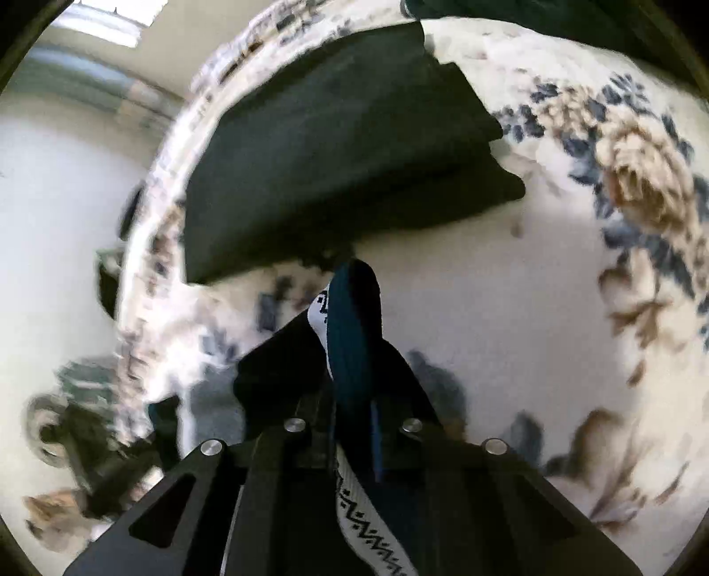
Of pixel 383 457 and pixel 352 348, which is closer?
pixel 383 457

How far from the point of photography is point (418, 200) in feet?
0.51

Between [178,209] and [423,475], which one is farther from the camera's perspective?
[178,209]

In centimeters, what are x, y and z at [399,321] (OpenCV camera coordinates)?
(2.7, 1.2, 15.4)

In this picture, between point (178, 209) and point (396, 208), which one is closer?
point (396, 208)

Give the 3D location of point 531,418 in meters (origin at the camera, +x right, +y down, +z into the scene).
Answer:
(0.089, 0.059, 0.105)

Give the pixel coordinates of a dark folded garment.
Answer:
(337, 146)

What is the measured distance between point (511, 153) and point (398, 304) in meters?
0.12

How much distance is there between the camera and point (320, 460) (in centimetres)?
6.2

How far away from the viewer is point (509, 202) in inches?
5.14

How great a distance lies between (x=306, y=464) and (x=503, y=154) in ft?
0.62

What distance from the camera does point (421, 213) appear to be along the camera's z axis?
0.513 ft

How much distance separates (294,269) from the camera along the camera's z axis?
0.22m

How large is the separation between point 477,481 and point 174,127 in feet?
3.70

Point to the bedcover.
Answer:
[554,310]

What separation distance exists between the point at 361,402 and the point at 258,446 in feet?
0.12

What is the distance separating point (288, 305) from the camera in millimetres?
222

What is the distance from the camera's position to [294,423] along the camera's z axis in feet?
0.25

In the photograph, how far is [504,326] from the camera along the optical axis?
12.3cm
